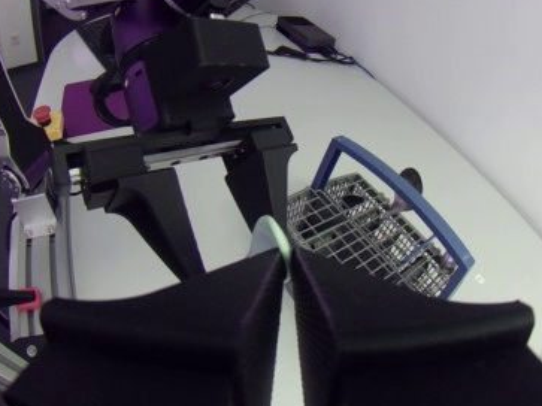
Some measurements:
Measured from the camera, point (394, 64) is 914 mm away.
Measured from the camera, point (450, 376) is 39 mm away.
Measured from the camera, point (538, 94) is 543 mm away.
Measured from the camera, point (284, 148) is 217 mm away.
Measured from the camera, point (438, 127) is 839 mm away.
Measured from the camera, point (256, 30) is 159 mm away.
